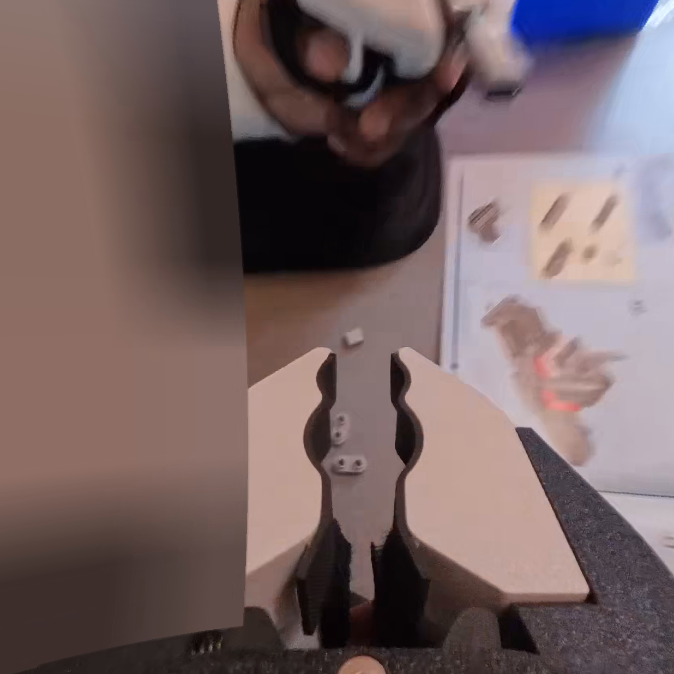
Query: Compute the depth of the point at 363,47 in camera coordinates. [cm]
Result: Roughly 16.1 centimetres from the viewpoint.
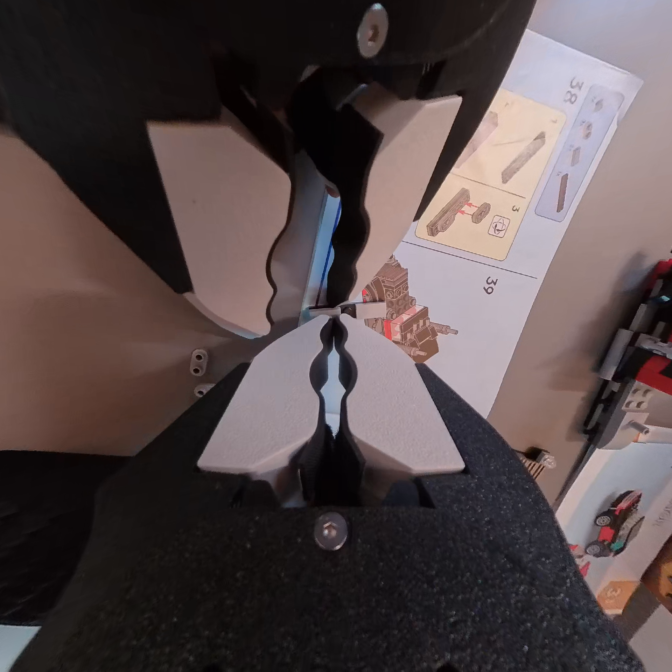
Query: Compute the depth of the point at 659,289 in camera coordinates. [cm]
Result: Roughly 16.1 centimetres from the viewpoint.
